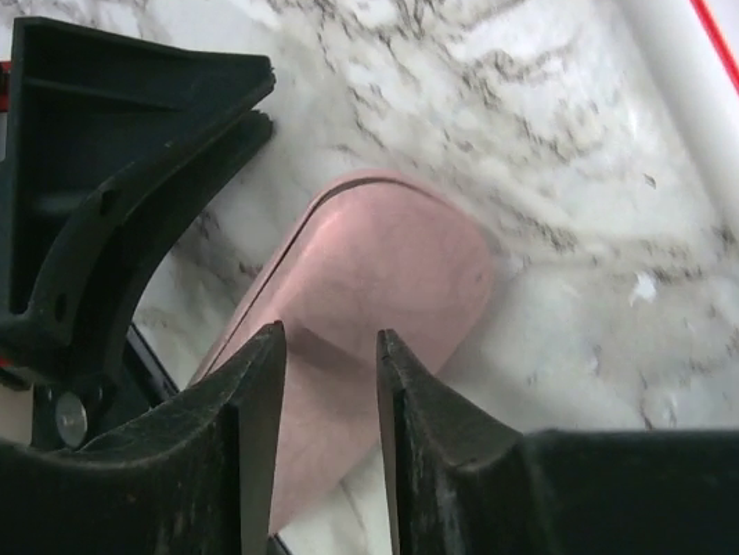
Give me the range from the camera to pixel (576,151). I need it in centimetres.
roughly 16.8 centimetres
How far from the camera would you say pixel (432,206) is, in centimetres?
roughly 15.9 centimetres
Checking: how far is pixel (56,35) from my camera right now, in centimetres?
roughly 15.9 centimetres
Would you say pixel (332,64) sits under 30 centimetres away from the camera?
yep
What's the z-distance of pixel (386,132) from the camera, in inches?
roughly 7.9 inches
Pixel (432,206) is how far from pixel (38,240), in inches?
roughly 4.3 inches
